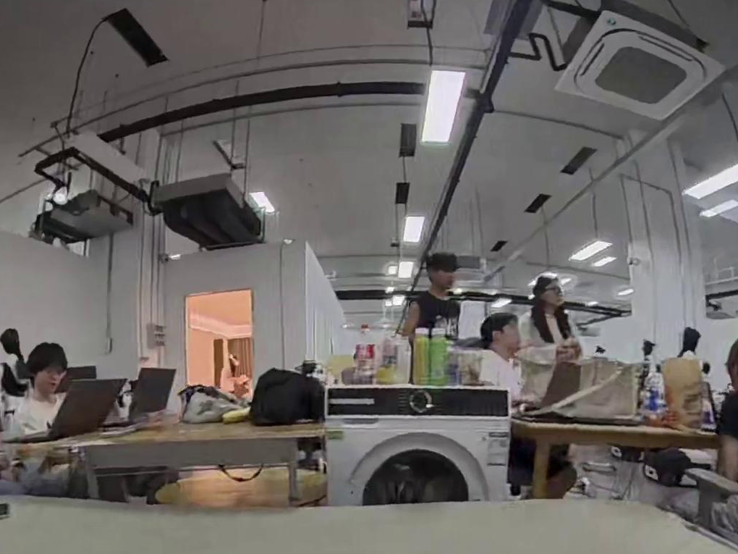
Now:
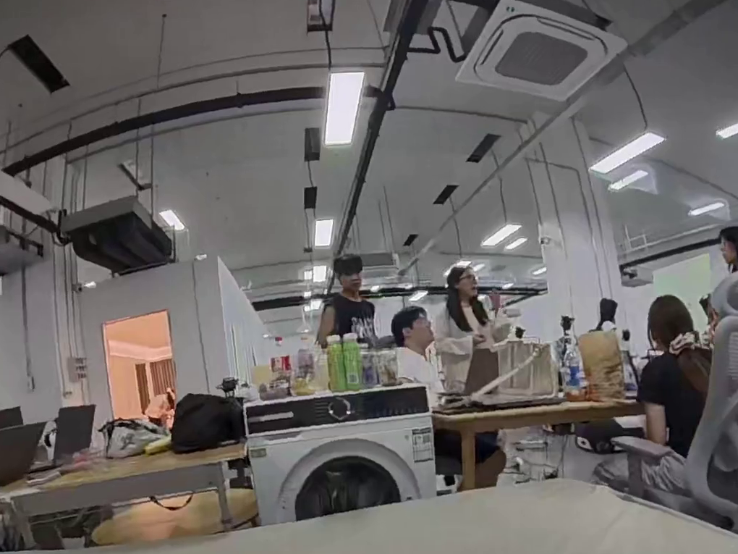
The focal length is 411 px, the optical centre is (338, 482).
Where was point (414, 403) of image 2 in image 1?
[494, 405]
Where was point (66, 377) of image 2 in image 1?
[144, 343]
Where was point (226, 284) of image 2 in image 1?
[312, 270]
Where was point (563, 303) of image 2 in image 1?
[646, 327]
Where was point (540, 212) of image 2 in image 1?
[630, 232]
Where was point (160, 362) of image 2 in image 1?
[239, 340]
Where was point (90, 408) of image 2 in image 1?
[170, 372]
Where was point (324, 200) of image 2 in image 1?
[416, 197]
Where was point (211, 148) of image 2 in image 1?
[306, 134]
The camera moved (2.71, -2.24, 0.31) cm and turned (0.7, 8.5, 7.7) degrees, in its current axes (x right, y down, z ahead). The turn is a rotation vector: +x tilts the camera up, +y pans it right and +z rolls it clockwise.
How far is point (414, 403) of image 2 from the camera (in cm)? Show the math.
Match in image 1: (494, 405)
Lens distortion: too large to triangulate
Depth by eye ≈ 125.9 cm
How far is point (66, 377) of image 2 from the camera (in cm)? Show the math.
Match in image 1: (144, 343)
Lens distortion: too large to triangulate
Depth by eye ≈ 501.6 cm
